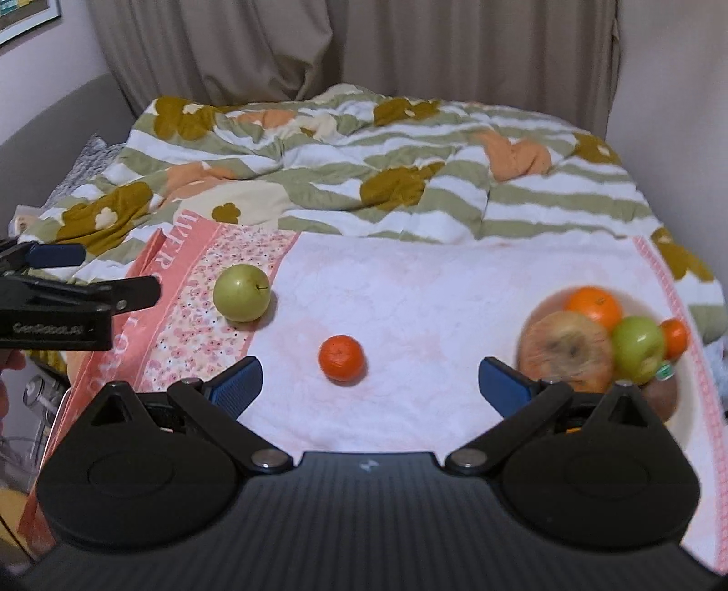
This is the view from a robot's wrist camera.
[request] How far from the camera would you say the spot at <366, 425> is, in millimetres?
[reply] 242
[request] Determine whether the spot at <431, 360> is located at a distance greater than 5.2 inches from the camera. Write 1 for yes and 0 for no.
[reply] 1
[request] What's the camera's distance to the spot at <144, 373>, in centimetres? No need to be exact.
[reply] 28
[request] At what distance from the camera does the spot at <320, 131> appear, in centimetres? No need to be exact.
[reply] 96
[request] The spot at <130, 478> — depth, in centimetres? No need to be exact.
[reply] 4
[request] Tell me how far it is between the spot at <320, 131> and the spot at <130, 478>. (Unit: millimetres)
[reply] 1048
